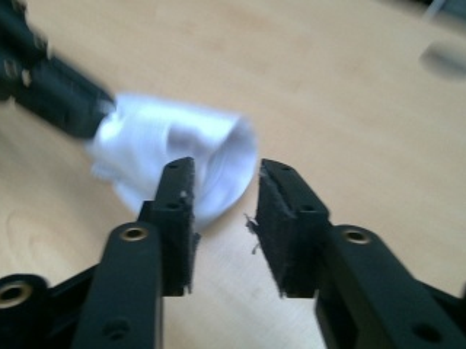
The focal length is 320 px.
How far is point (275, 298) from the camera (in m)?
0.168
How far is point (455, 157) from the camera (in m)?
0.247
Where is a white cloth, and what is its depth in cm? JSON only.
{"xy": [156, 130], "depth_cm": 15.6}
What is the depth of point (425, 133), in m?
0.261
